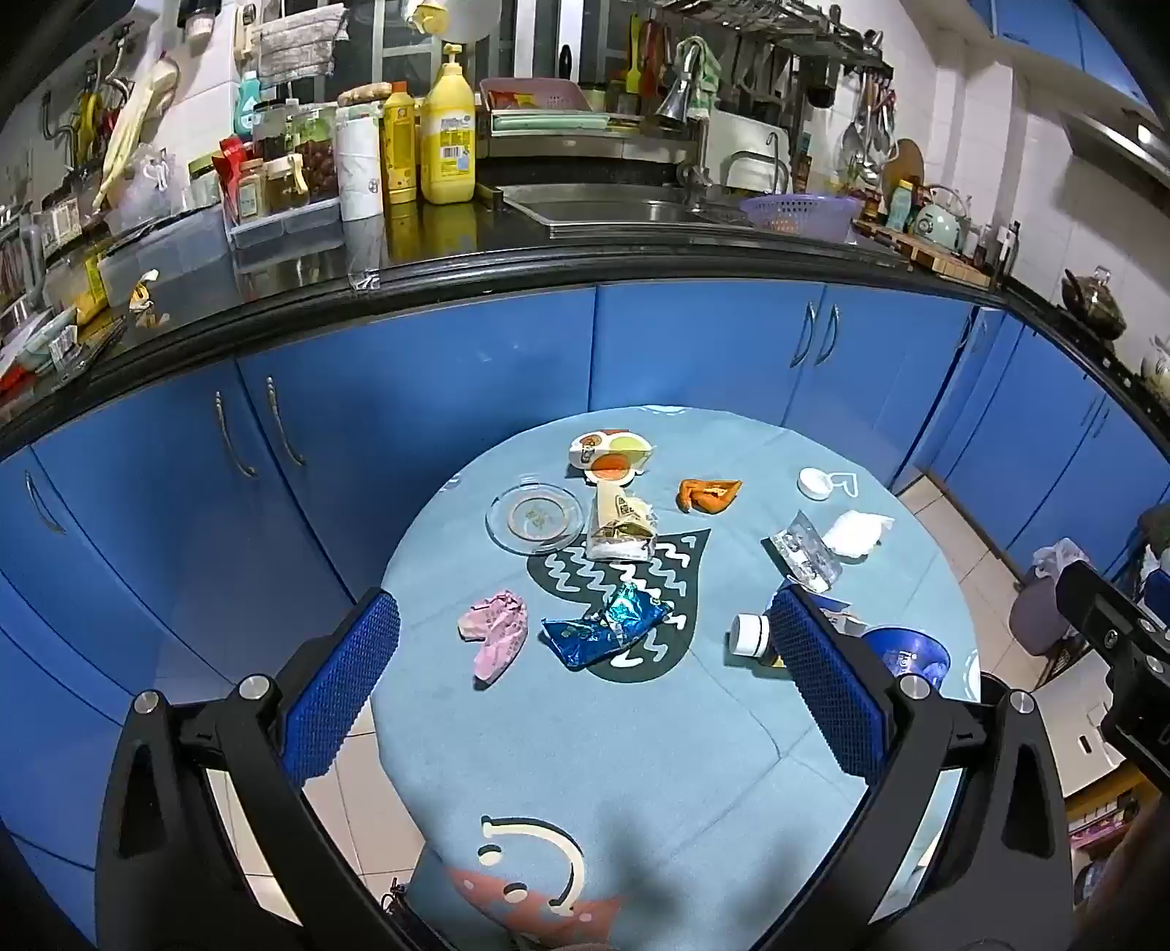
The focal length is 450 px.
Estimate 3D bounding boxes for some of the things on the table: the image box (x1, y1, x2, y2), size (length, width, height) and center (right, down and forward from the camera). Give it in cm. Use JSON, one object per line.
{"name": "pink cloth", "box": [457, 590, 528, 685], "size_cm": [5.6, 4.9, 2.8], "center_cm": [-6.0, 11.2, 29.7]}
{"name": "blue foil wrapper", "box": [543, 582, 668, 670], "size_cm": [8.3, 4.3, 1.7], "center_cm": [1.6, 10.9, 31.4]}

